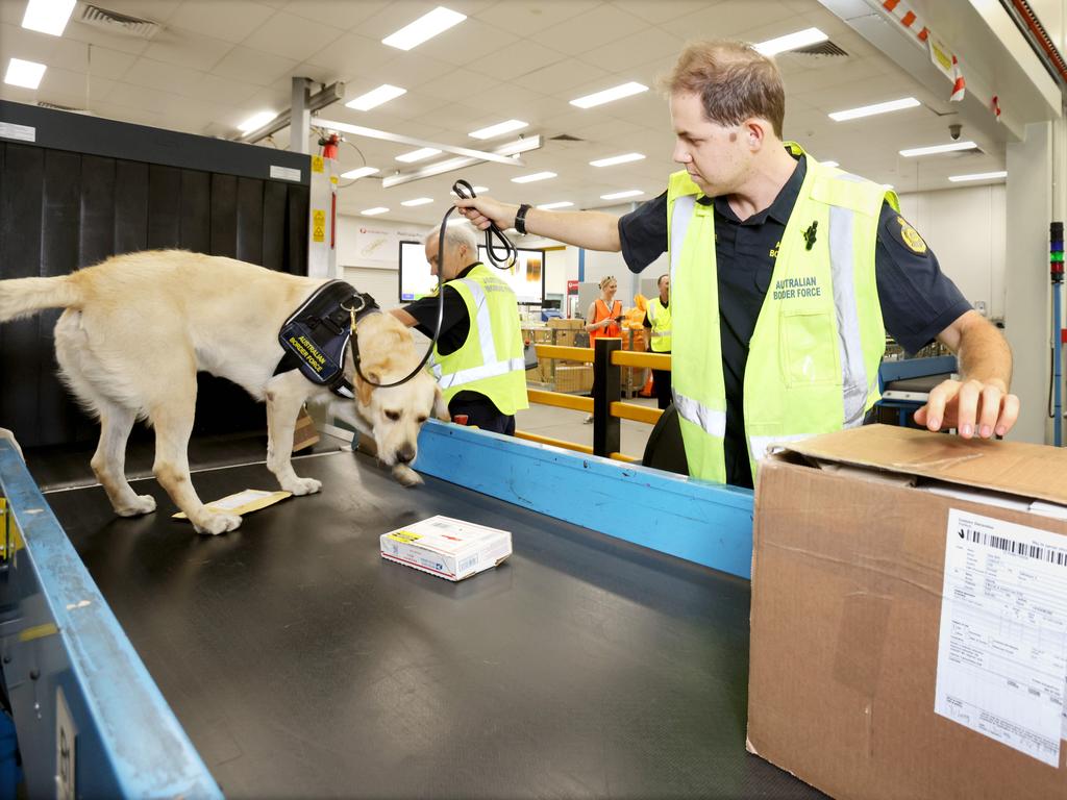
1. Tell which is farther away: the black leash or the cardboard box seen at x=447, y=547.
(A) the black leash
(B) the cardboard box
(A)
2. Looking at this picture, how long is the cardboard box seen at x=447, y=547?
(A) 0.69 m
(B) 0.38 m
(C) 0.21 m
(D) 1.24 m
(C)
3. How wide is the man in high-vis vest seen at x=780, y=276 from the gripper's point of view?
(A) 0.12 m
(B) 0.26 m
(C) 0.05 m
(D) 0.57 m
(D)
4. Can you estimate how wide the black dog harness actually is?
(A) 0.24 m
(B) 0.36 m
(A)
